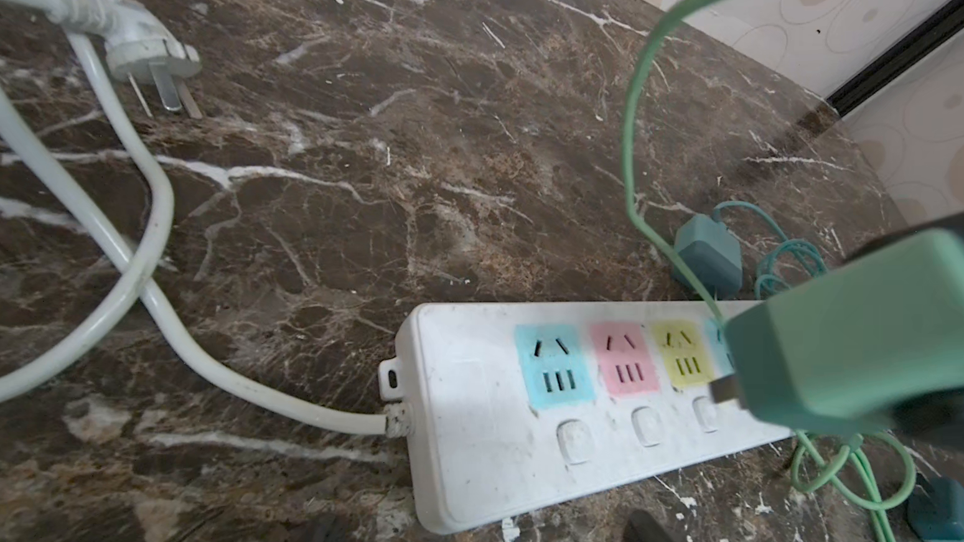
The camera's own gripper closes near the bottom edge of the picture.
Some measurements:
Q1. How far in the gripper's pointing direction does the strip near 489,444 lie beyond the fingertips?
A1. 2.0 inches.

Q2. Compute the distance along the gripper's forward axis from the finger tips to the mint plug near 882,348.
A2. 0.2 inches.

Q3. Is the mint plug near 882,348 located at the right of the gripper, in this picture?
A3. Yep.

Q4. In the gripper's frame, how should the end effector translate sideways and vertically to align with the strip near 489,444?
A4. Right 0.1 inches, down 1.0 inches.

